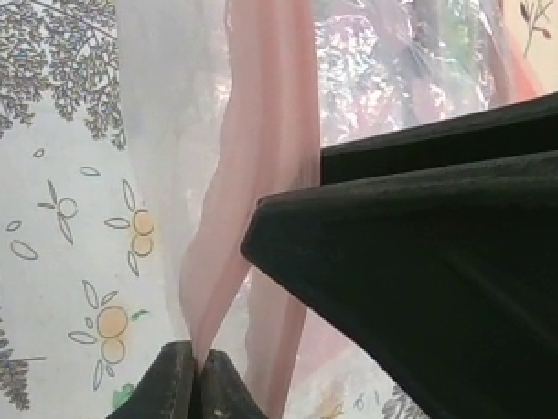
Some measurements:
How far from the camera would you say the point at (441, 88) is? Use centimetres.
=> The z-distance from the camera to the point at (441, 88) is 40.1cm.
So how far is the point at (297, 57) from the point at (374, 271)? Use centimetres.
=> Between the point at (297, 57) and the point at (374, 271), the distance is 4.5cm.
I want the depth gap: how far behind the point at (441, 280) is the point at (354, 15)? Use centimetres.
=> Compared with the point at (441, 280), the point at (354, 15) is farther from the lens by 24.0cm.
